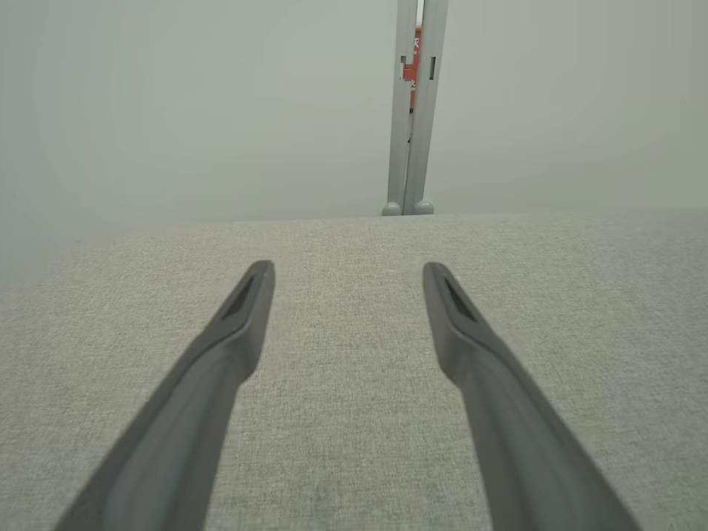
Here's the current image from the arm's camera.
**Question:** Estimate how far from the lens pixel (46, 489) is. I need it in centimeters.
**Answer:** Estimated at 15.8 cm.

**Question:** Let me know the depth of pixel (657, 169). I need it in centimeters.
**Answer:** 73.7 cm from the camera.

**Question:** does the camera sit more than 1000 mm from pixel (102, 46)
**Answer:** Nope.

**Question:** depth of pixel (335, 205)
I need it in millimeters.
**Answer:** Maybe 708 mm.

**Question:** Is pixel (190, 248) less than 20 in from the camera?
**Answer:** Yep.

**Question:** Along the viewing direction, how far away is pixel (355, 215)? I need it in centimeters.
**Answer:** Approximately 72.4 cm.

